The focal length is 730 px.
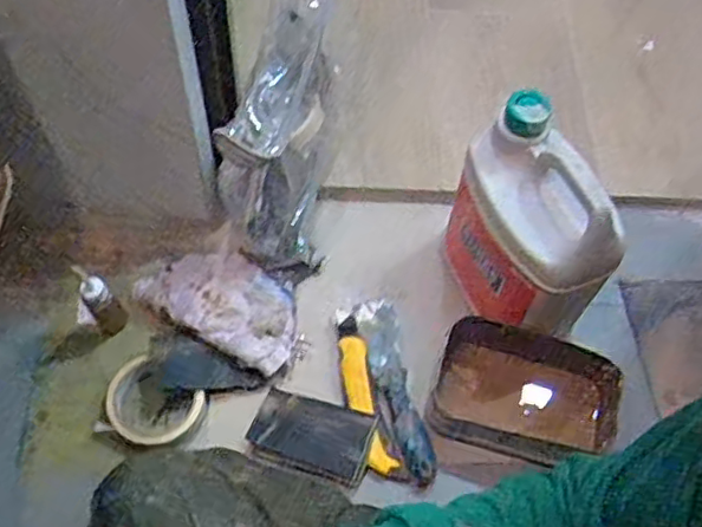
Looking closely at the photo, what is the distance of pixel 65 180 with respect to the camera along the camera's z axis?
0.749 metres

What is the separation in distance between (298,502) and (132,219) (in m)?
0.379

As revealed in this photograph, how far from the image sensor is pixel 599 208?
0.634m

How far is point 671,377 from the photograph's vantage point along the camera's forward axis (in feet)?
2.564

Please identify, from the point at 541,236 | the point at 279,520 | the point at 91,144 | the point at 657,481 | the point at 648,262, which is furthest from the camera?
the point at 648,262

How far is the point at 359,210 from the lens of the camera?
872 millimetres

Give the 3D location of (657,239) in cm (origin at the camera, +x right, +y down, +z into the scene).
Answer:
(38.5, -3.0, 91.0)

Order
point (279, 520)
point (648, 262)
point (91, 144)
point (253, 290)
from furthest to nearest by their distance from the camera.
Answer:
point (648, 262) → point (253, 290) → point (91, 144) → point (279, 520)

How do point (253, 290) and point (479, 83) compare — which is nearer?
point (253, 290)

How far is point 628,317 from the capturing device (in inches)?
31.84

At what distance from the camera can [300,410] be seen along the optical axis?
0.742m

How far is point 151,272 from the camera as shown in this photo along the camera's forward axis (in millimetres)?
831

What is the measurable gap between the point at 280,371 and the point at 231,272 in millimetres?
134

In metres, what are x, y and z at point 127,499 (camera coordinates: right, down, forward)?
(-0.183, 0.193, 0.592)

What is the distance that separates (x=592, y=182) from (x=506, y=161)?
7.7 centimetres

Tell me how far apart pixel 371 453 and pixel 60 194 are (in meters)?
0.419

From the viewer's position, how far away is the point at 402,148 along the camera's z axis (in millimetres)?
1172

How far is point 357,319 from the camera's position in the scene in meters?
0.803

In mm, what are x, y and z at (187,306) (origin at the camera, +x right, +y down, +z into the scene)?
(-175, 46, 775)

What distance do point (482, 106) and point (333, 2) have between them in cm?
33.6

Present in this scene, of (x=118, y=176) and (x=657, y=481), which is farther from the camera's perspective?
(x=118, y=176)

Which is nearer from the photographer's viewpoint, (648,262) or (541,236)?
(541,236)

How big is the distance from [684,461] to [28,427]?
618 mm
